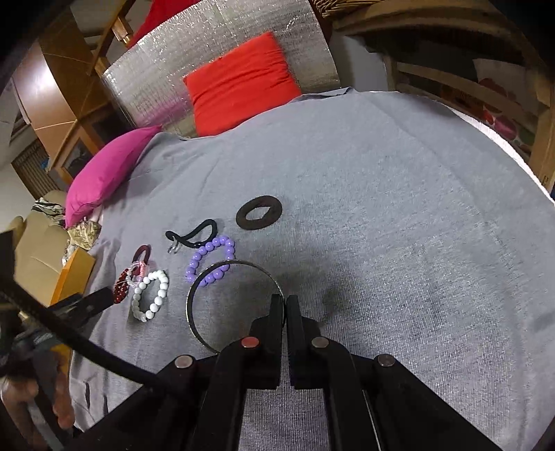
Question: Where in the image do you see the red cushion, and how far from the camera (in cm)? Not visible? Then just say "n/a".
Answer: <243, 83>, 58.7 cm

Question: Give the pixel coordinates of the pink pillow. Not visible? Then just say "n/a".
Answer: <104, 173>

